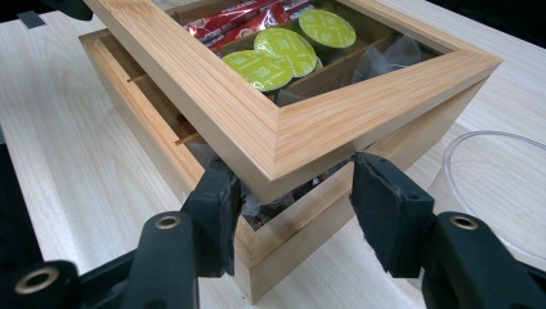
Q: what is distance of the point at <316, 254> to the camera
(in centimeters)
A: 20 cm
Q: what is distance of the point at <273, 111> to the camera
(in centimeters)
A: 10 cm
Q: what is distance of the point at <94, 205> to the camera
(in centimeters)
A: 21 cm
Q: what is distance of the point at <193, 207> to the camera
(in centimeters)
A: 7 cm
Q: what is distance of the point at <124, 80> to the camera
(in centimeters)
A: 19 cm
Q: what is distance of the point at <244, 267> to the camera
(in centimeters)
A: 13 cm
